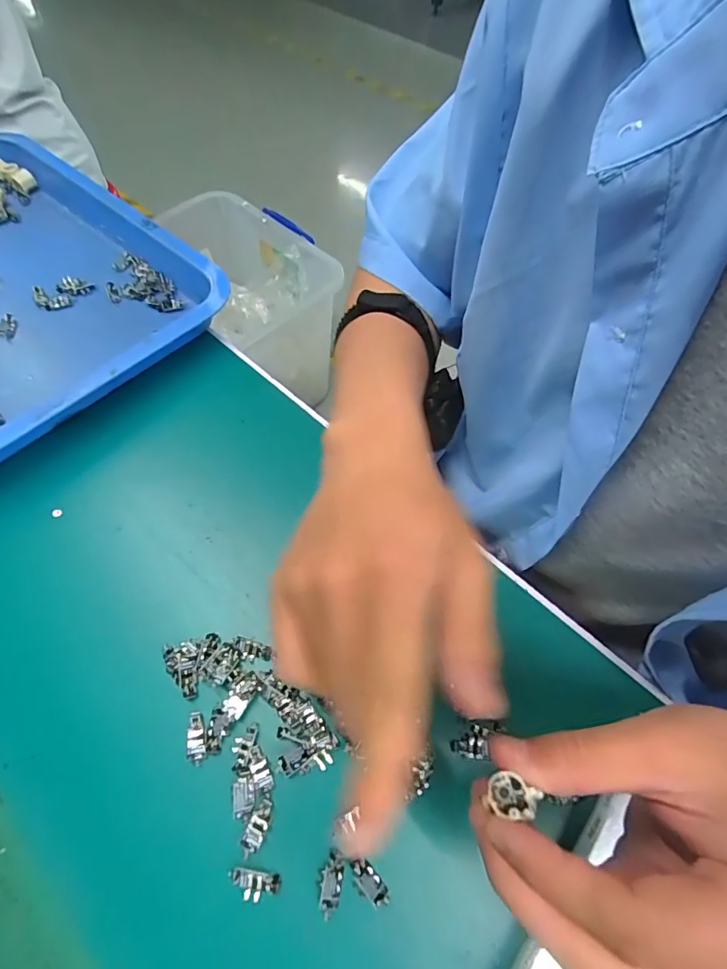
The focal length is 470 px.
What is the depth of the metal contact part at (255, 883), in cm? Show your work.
Edges: (230, 877), (280, 887)
Physical size ≈ 2.6 cm
Apparent size = sqrt((280 - 230)^2 + (887 - 877)^2) = 51 px
Depth = focal length * physical size / apparent size = 470 * 2.6 / 51 = 24.0 cm
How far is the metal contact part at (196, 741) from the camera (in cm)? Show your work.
Edges: (196, 711), (196, 764)
Physical size ≈ 3.0 cm
Apparent size = 764 - 711 = 53 px
Depth = focal length * physical size / apparent size = 470 * 3.0 / 53 = 26.6 cm
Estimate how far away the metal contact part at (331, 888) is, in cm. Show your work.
Edges: (333, 849), (327, 919)
Physical size ≈ 3.6 cm
Apparent size = sqrt((333 - 327)^2 + (919 - 849)^2) = 70 px
Depth = focal length * physical size / apparent size = 470 * 3.6 / 70 = 24.2 cm
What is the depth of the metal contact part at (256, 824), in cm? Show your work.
Edges: (265, 798), (247, 857)
Physical size ≈ 3.3 cm
Apparent size = sqrt((265 - 247)^2 + (857 - 798)^2) = 62 px
Depth = focal length * physical size / apparent size = 470 * 3.3 / 62 = 25.0 cm
